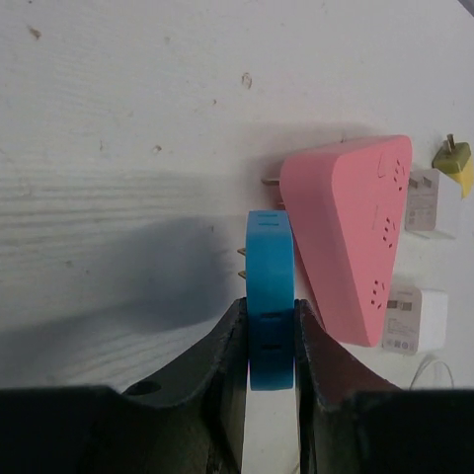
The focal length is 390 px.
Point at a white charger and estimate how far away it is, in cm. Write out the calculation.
Position in the image: (415, 325)
Opposite edges: (411, 354), (421, 289)
Size in pixels = sqrt((421 - 411)**2 + (354 - 289)**2) = 66 px
Actual size ~ 5.1 cm
Depth = focal length * actual size / size in pixels = 390 * 5.1 / 66 = 30.1 cm
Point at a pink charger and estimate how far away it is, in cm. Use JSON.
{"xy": [343, 190], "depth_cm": 19.1}
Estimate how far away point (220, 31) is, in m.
0.19
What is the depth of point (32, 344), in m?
0.14
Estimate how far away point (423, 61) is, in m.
0.36
